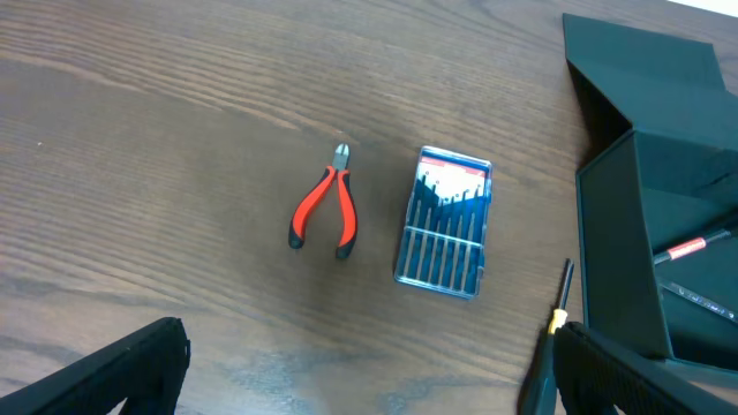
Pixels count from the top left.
In a mirror-image copy of this picture, where would the black-handled screwdriver near (539, 386) be relative to the pliers near (334, 171): left or right?
[A] right
[B] left
Answer: [B]
Is the statement 'the black-handled screwdriver near (539, 386) is to the left of the gripper, as the camera sees it' true or false?
[A] true
[B] false
Answer: [B]
